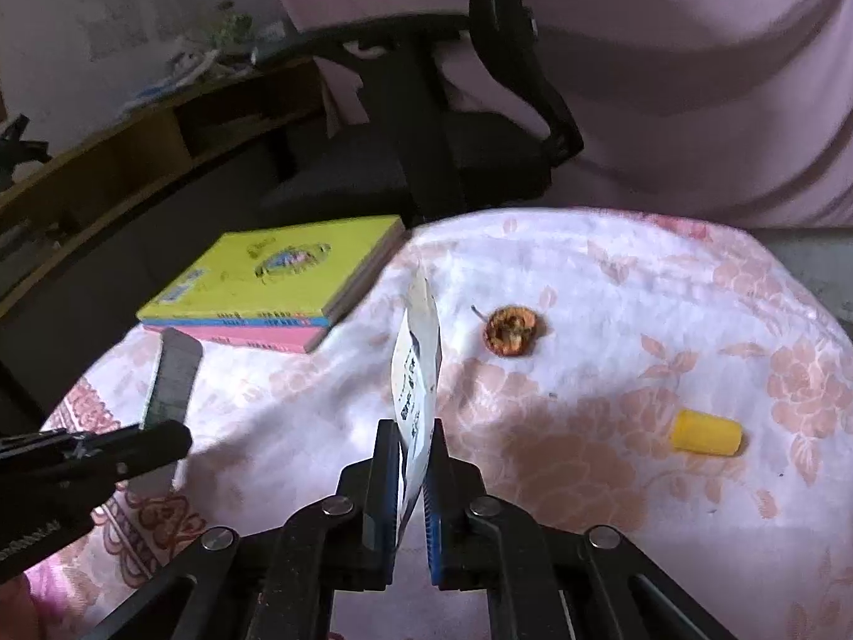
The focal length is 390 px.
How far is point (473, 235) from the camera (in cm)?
24.3
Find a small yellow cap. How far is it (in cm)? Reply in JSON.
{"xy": [706, 434], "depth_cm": 11.2}
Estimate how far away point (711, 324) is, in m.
0.150
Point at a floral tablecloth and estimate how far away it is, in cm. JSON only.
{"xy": [627, 300], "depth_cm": 17.4}
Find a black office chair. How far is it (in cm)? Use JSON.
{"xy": [439, 156], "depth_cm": 39.5}
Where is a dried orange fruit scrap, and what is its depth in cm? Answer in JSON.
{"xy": [511, 330], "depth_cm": 18.3}
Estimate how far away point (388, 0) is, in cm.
66.4
